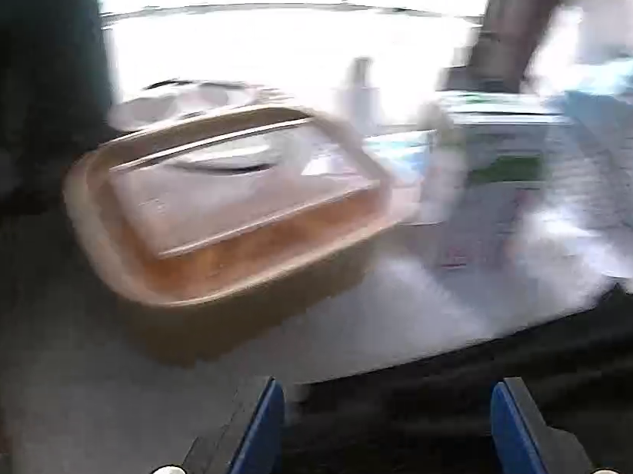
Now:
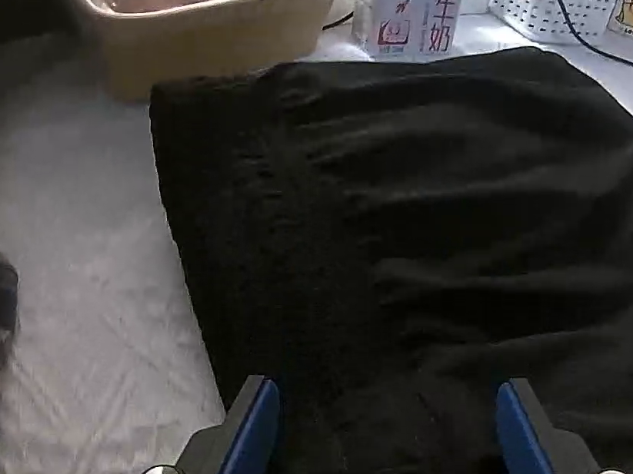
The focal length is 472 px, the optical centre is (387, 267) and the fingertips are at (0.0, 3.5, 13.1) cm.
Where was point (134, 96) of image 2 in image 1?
[168, 359]
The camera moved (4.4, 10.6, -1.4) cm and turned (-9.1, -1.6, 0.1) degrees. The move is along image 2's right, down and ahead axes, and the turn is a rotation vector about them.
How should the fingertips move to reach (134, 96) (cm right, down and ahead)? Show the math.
In image 1: (168, 359)
Lens distortion: too large to triangulate
Depth ≈ 22.0 cm
Right of the camera ≈ -13.9 cm
Down from the camera ≈ -9.4 cm
From the fingertips = (right, down, depth) − fingertips = (-13.9, -9.4, 22.0) − (0.0, 3.5, 13.1) = (-13.9, -12.9, 8.9) cm
Would the fingertips close on that exact spot? no
